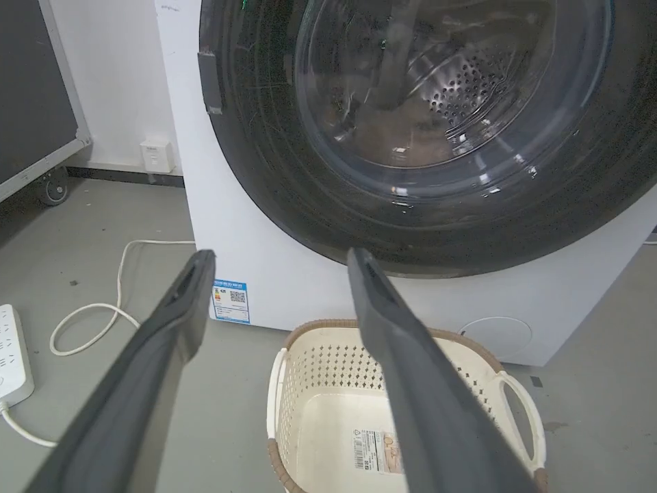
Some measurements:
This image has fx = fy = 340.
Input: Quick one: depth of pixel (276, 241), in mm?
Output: 502 mm
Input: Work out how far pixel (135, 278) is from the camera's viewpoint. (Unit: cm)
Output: 75.1 cm
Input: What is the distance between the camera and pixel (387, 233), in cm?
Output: 43.2 cm
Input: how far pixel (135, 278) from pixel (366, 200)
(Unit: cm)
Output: 61.4 cm
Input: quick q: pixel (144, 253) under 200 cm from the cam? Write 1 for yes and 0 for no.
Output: 1
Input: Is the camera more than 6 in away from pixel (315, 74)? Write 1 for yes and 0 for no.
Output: 1
